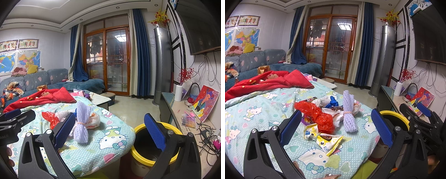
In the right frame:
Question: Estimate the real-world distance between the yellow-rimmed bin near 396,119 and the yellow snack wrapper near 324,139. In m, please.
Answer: 0.525 meters

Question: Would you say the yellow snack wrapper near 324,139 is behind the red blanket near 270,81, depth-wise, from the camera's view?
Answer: No

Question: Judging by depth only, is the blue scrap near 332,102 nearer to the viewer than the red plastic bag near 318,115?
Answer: No

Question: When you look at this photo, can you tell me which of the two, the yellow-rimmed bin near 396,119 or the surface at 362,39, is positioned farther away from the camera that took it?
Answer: The surface at 362,39

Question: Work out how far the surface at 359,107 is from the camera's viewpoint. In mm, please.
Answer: 332 millimeters

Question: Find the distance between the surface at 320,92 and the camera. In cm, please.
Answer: 52.7 centimeters

